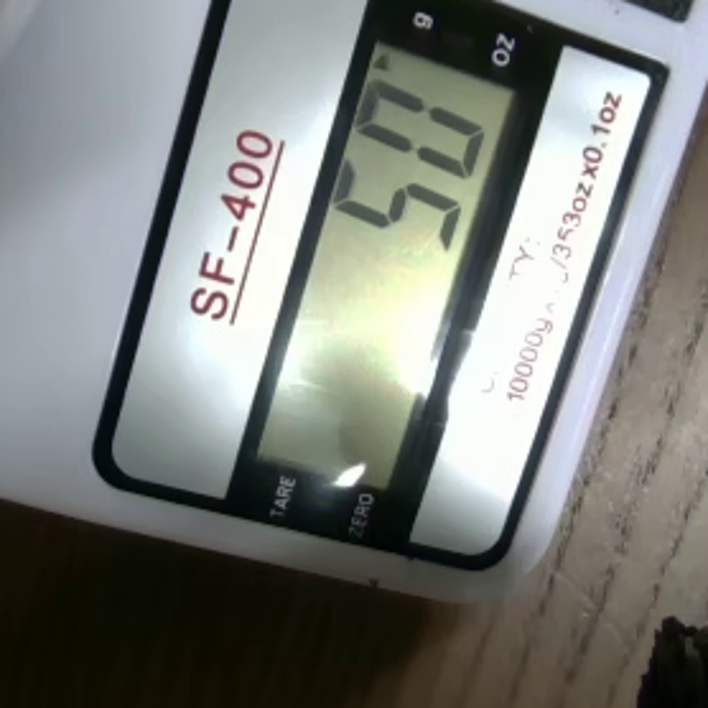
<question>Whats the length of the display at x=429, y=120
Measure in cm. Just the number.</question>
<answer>5.2</answer>
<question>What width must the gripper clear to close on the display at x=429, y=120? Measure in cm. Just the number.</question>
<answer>1.8</answer>
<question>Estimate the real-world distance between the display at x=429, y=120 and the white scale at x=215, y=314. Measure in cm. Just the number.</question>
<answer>3.5</answer>
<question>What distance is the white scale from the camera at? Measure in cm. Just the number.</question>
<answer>9.9</answer>
